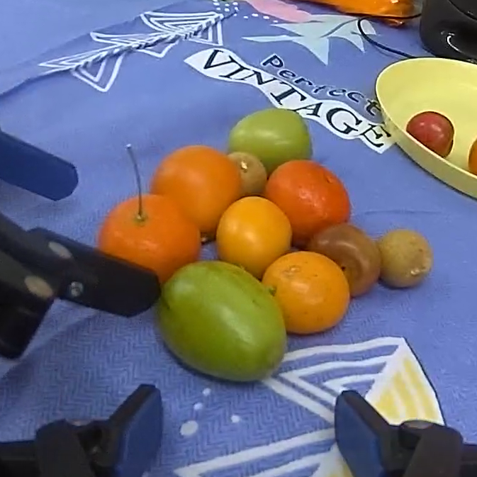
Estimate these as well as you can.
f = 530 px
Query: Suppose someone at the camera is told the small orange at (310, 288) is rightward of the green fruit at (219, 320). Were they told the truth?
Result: yes
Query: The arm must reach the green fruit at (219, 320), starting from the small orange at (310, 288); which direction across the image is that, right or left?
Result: left
